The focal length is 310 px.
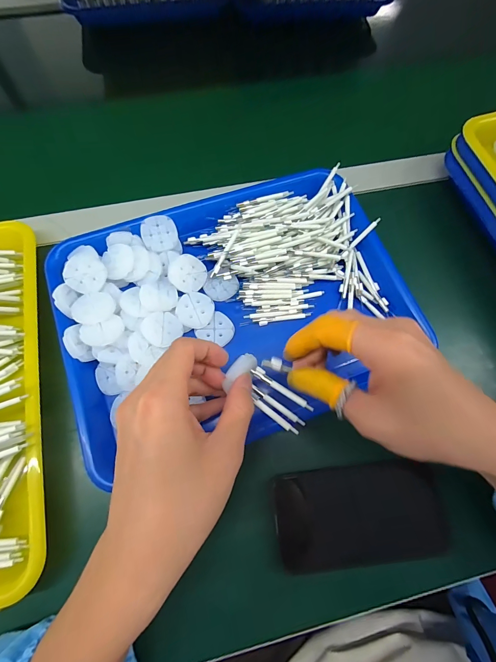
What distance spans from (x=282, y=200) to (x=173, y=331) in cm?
18.6

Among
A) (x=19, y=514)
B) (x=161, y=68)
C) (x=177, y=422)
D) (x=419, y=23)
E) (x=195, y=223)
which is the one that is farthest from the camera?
(x=419, y=23)

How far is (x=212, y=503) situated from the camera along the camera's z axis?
0.182 metres

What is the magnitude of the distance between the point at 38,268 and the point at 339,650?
0.473 metres

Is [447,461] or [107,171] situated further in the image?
[107,171]

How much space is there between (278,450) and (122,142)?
2.547 ft

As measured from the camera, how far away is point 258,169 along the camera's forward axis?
2.571 ft

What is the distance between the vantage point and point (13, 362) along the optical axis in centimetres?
28.6

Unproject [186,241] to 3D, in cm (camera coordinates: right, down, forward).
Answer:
(-6.6, -9.6, 33.3)

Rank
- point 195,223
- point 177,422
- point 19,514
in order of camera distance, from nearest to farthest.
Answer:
point 177,422 < point 19,514 < point 195,223

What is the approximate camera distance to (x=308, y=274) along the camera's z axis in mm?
321

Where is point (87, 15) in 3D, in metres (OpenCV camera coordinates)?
(-0.226, -0.444, 0.434)

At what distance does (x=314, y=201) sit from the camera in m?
0.334

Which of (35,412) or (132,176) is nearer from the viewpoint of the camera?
(35,412)

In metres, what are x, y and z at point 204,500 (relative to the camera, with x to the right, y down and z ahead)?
(-0.025, 0.098, 0.179)

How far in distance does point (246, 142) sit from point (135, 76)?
0.887ft

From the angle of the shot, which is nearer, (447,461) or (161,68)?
(447,461)

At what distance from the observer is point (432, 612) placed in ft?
1.072

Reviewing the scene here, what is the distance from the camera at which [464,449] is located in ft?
0.572

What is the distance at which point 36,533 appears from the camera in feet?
0.757

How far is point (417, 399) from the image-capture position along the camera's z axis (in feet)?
0.582

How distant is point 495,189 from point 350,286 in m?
0.180

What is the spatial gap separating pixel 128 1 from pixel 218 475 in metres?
0.624
